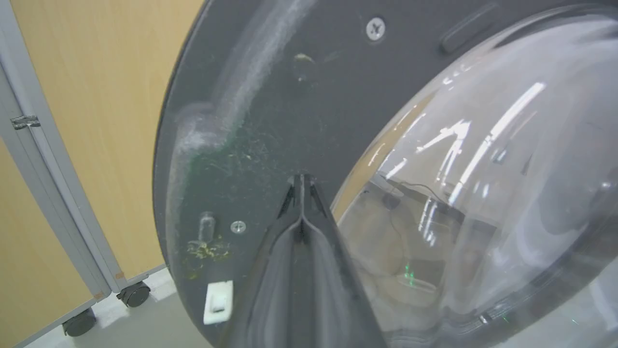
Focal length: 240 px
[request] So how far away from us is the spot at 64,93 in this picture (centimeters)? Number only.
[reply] 39.5
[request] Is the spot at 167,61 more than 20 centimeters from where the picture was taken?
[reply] Yes
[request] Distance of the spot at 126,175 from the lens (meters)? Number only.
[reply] 0.512
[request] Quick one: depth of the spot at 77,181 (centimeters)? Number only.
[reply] 46.0
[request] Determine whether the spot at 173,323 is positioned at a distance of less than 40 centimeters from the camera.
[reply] No
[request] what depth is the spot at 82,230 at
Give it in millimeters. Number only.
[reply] 497
